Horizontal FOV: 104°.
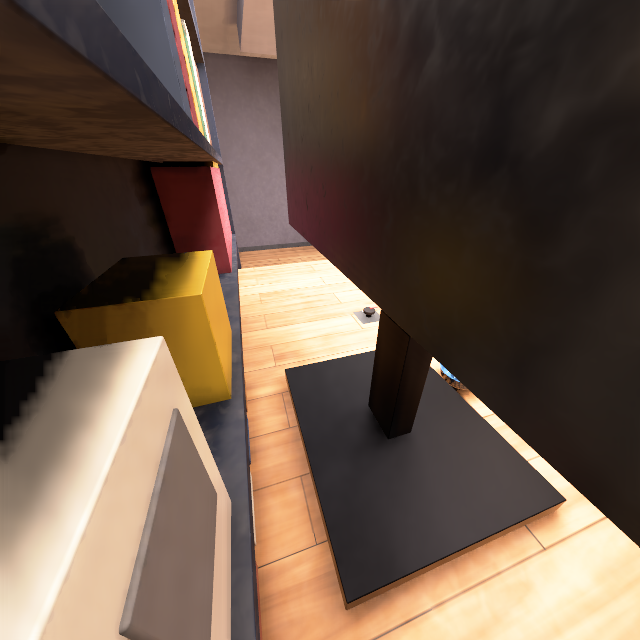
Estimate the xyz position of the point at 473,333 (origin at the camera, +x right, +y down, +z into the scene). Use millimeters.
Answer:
(140, 12, 226)

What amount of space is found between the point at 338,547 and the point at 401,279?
0.429 m

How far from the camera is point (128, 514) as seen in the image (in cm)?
10.2

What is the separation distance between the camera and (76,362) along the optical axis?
0.483 ft

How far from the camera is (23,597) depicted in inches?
2.59

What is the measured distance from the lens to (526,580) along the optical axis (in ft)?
1.279

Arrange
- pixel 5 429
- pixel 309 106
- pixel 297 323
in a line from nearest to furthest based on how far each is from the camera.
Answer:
pixel 5 429 < pixel 309 106 < pixel 297 323

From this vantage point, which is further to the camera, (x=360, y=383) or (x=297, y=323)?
(x=297, y=323)

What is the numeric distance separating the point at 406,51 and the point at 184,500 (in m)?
0.428

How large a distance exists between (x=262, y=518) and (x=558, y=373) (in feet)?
1.713

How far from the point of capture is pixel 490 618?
357 millimetres

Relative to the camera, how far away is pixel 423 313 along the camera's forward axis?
0.946 ft

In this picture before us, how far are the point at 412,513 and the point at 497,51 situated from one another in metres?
0.587

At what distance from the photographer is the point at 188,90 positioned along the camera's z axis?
1.791ft

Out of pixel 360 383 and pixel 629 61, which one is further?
pixel 360 383

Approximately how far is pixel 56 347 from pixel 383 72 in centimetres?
55.1

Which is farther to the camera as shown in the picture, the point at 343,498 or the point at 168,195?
the point at 168,195

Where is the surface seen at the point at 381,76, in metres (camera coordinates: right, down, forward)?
(0.073, -0.287, 0.293)

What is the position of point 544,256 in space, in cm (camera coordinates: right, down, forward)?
(14.7, -4.2, 16.2)

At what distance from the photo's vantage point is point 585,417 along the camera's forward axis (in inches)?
6.09

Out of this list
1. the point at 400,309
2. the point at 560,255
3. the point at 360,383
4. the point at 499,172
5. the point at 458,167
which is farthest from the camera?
the point at 360,383

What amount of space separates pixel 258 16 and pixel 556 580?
12.063 ft

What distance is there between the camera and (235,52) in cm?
337.0
